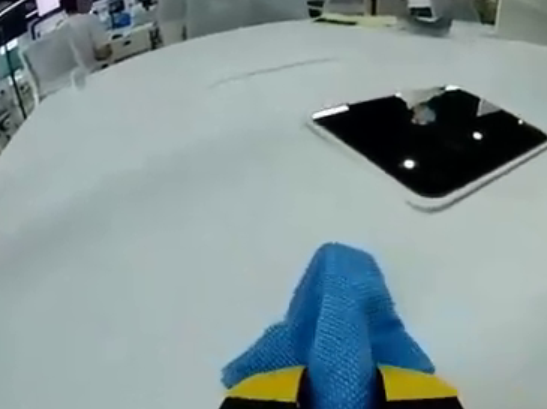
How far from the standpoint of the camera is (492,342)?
0.115 meters

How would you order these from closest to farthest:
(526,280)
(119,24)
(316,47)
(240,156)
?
(526,280) → (240,156) → (316,47) → (119,24)

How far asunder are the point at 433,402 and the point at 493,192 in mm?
190

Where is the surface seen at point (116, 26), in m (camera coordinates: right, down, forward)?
(-3.059, -3.280, 4.667)

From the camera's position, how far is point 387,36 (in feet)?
2.234

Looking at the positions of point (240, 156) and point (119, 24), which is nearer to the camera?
point (240, 156)

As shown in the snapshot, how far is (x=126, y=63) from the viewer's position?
800 millimetres

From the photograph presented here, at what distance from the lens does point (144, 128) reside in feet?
1.178

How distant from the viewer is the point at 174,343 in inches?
5.66

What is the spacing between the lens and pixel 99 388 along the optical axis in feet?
0.414

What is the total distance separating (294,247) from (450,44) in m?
0.760

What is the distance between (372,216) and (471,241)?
0.066 metres

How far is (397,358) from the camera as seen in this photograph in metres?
0.111

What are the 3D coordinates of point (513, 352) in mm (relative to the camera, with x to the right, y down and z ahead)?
(113, 71, 107)

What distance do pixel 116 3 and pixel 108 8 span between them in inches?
6.54

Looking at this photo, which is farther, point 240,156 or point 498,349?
point 240,156

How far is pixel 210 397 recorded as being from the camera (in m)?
0.120

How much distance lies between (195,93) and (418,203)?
351mm

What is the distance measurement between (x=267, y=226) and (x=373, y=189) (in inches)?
3.12

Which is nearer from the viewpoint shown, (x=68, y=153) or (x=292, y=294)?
(x=292, y=294)

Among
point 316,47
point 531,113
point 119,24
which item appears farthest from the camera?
point 119,24

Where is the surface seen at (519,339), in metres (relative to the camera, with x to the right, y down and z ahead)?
(0.120, 0.067, 0.111)

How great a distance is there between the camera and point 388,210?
7.69 inches
